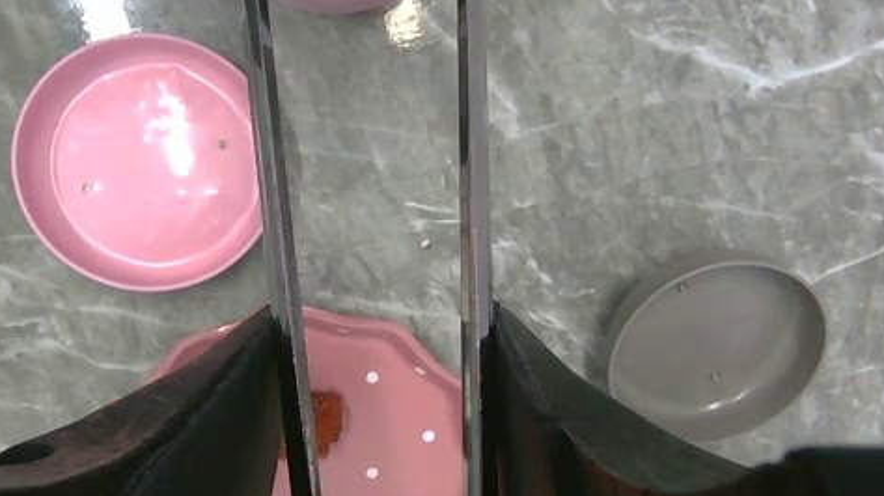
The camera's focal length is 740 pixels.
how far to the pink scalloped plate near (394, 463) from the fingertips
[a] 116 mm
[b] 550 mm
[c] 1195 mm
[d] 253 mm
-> [d]
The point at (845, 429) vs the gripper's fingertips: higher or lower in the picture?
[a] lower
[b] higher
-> [a]
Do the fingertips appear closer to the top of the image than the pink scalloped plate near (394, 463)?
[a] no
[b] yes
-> [b]
